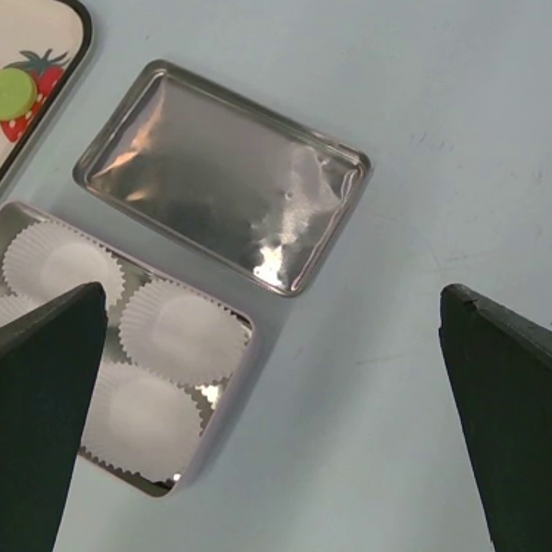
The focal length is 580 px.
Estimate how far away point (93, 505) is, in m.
0.36
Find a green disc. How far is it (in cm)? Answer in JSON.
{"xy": [8, 93], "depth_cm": 44.8}
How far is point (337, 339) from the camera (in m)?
0.38
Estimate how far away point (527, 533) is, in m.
0.10
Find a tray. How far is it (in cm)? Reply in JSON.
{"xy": [197, 161], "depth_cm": 42.6}
